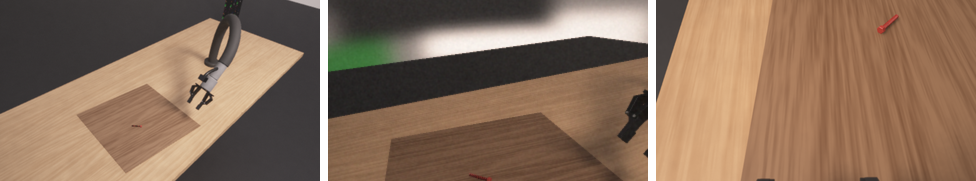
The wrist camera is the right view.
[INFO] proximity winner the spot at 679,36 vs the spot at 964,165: spot at 964,165
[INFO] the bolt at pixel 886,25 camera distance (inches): 12.0
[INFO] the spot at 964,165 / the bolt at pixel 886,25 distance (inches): 7.5
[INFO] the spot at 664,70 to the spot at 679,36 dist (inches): 37.3
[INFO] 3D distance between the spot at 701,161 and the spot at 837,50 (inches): 7.5
